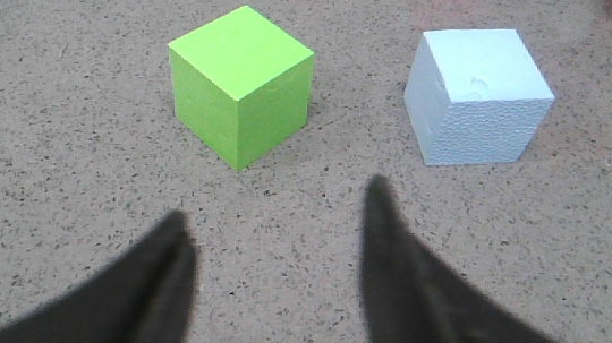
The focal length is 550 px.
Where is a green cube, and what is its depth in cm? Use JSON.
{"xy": [241, 71], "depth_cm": 30.2}
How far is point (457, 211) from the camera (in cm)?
32.6
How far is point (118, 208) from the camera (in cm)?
31.1
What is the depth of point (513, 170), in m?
0.350
